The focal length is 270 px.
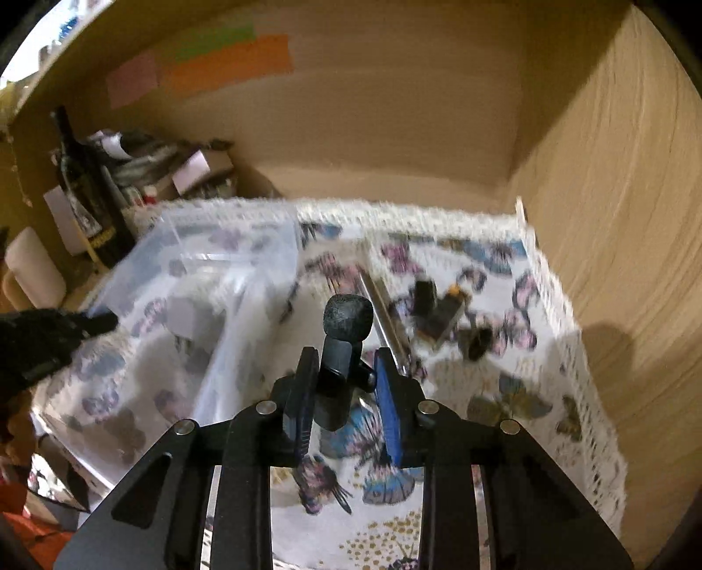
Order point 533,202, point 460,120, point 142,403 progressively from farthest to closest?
1. point 460,120
2. point 533,202
3. point 142,403

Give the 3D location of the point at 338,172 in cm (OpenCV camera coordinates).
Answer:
(-0.8, -17.9, 38.4)

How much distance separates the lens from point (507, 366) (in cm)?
19.9

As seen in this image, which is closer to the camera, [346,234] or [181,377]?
[181,377]

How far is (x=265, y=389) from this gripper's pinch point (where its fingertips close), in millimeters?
102

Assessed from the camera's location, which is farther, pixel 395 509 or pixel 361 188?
pixel 361 188

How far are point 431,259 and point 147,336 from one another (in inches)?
12.76

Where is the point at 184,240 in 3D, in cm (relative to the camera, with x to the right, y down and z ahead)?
(-22.6, -7.0, 33.1)

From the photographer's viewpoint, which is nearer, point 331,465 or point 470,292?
point 331,465

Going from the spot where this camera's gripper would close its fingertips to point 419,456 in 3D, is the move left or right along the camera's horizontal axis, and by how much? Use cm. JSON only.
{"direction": "right", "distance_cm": 2.1}

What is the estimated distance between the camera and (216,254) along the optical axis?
0.312 meters

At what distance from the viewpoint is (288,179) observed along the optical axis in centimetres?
40.2

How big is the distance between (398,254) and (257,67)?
32.8 cm

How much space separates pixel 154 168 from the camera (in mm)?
299

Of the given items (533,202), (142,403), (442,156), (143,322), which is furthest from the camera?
(442,156)

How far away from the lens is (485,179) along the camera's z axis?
13.53 inches

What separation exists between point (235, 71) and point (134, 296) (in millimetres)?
341

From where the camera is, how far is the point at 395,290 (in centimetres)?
26.6

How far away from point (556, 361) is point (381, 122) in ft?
1.171

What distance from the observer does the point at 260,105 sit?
0.314 m

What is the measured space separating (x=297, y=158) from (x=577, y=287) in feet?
1.308

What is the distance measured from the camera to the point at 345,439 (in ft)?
0.562

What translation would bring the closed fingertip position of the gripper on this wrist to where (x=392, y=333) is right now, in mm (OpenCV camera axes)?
(38, -1, 90)

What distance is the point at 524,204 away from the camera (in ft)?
0.931

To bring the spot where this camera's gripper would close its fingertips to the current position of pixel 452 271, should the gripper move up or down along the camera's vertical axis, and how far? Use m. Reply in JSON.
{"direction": "up", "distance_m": 0.058}

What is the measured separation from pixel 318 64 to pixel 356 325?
35.0 centimetres

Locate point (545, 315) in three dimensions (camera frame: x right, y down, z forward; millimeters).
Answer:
(210, 26, 226)
